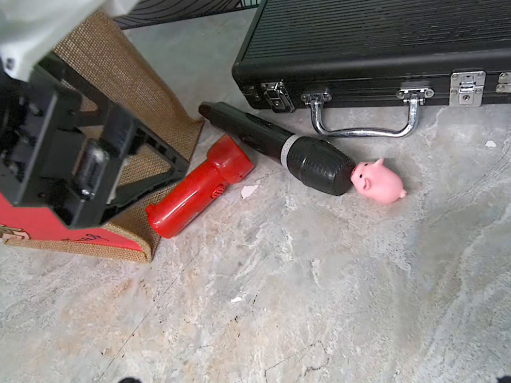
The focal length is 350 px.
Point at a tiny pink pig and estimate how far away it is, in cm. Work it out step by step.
Position in the image: (377, 182)
Edge pixels: (359, 163), (393, 201)
Size in pixels = √((393 - 359)² + (201 - 163)²) = 51 px
Real size ≈ 4.4 cm
Depth = focal length × real size / size in pixels = 350 × 4.4 / 51 = 30.2 cm
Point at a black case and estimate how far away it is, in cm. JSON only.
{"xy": [404, 11], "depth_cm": 35.4}
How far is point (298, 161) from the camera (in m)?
0.333
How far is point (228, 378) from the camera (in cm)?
29.7
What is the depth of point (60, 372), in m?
0.350
